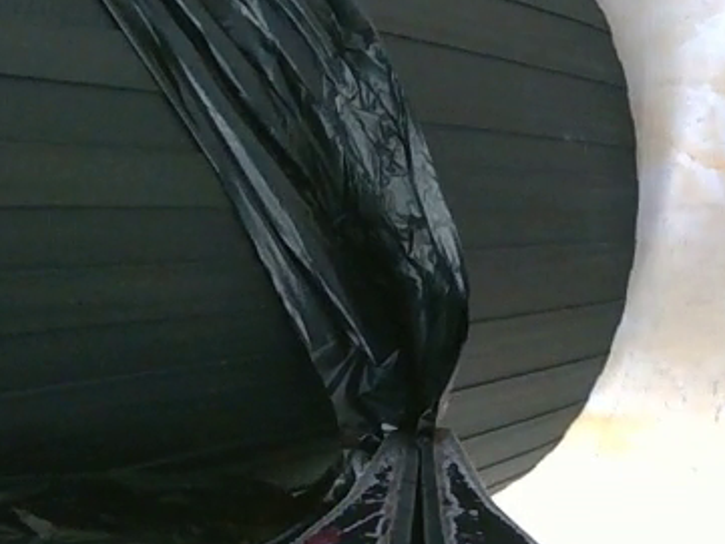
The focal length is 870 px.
- So how far away from us is point <81, 131> in this picture?
A: 115 mm B: 54 mm C: 525 mm D: 245 mm
- A
- point <531, 390> further from lens than point <402, 316>
A: Yes B: No
- A
- When you look at this photo, can you tell me which of the two, point <673, 284> or point <125, 438>, is positioned farther away from the camera that took it?
A: point <673, 284> B: point <125, 438>
- A
